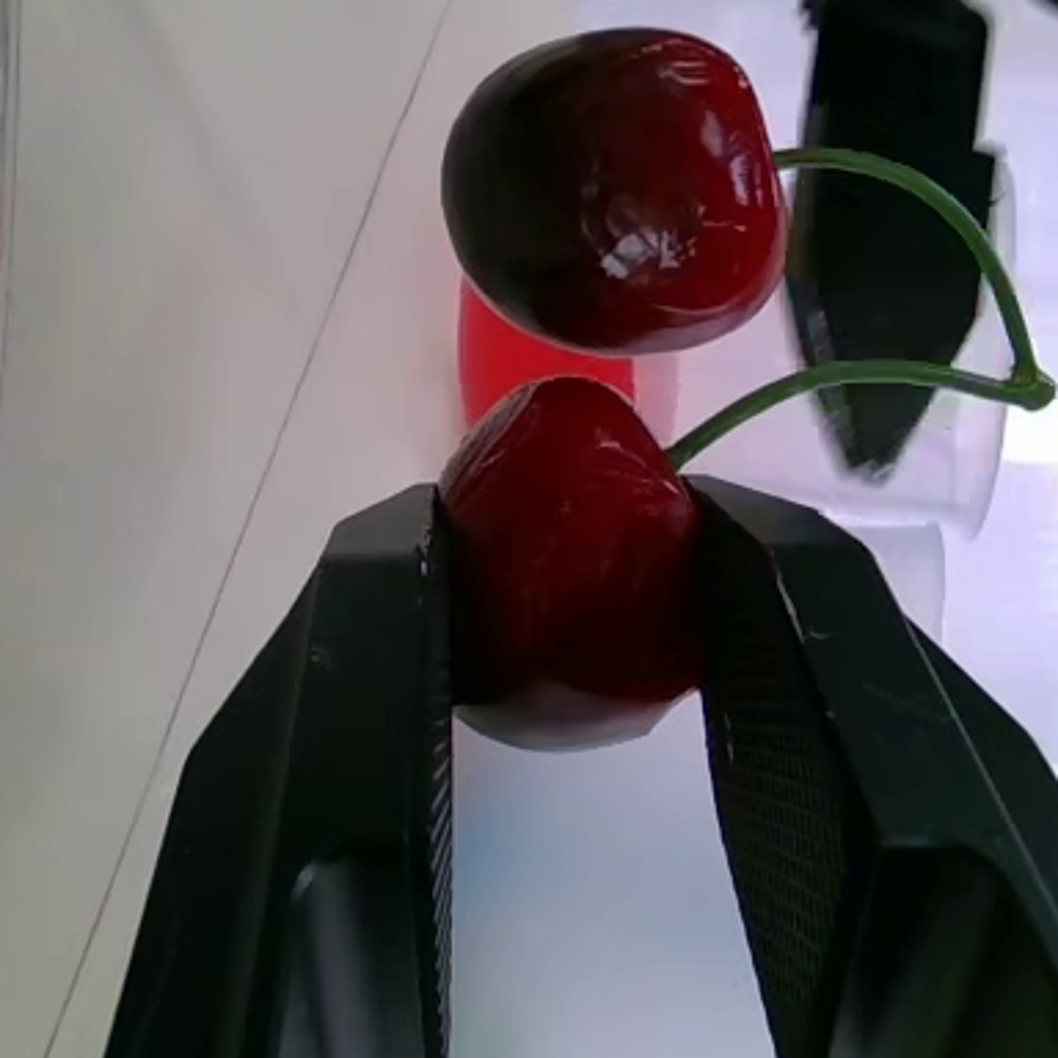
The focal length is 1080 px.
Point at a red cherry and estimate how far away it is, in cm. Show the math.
Pixel: (610, 177)
Edges: (454, 236), (772, 157)
Apparent size = √((772 - 454)² + (236 - 157)²) = 328 px
Actual size ≈ 3.0 cm
Depth = focal length × actual size / apparent size = 1080 × 3.0 / 328 = 9.9 cm
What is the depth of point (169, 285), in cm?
31.2
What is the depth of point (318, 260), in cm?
40.1
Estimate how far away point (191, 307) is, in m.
0.323
